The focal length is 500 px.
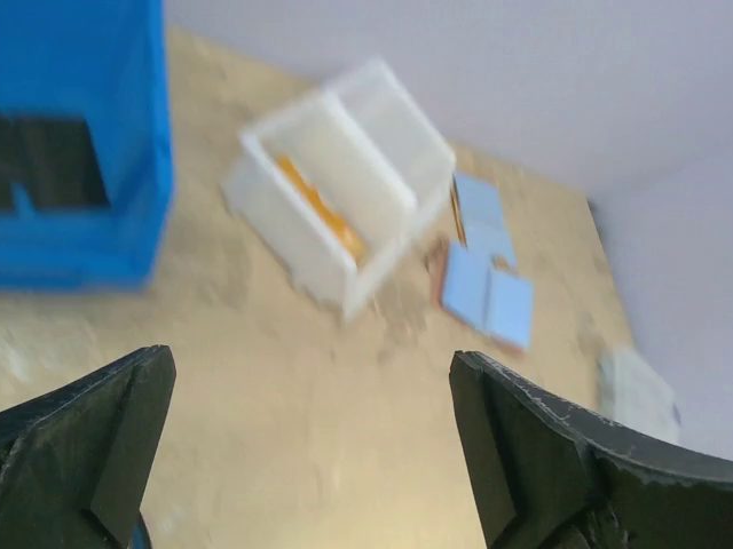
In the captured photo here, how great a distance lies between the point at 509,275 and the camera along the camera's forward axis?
65.6cm

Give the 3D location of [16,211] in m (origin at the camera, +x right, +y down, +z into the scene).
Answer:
(-0.248, -0.045, 0.332)

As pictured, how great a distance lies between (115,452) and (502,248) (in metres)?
0.64

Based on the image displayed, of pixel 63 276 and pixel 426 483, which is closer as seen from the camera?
pixel 63 276

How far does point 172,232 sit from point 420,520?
13.52 inches

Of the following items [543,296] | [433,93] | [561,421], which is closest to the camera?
[561,421]

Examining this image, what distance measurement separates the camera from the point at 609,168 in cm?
88.2

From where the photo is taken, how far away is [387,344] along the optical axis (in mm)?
512

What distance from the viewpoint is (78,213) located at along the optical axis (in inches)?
14.14

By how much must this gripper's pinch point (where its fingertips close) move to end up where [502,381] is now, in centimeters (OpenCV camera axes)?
(4.7, -0.2, -3.7)

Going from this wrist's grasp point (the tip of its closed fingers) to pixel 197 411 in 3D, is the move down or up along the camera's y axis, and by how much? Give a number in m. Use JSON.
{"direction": "down", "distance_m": 0.079}

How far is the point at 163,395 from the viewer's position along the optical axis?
13.7cm

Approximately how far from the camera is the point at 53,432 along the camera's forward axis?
0.08 meters

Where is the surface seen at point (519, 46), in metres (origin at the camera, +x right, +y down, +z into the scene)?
(0.180, -0.271, 0.598)

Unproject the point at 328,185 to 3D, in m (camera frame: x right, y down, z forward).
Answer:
(-0.041, -0.093, 0.519)

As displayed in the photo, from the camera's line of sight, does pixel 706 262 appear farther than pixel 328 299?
Yes

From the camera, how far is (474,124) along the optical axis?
723 mm

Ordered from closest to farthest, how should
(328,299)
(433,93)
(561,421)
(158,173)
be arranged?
(561,421) < (158,173) < (328,299) < (433,93)

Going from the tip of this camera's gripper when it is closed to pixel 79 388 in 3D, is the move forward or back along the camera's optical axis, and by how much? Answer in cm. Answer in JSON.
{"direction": "back", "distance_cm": 4.7}

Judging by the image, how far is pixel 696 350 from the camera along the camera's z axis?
83.6 centimetres

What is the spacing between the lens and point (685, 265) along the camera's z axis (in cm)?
87.0

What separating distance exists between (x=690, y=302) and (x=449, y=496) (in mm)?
611

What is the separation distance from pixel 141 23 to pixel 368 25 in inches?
10.59

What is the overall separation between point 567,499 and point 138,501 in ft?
0.33

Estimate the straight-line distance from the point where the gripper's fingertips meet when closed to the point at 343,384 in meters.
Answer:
0.32

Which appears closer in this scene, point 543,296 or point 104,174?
point 104,174

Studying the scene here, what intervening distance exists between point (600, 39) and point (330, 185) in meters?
0.38
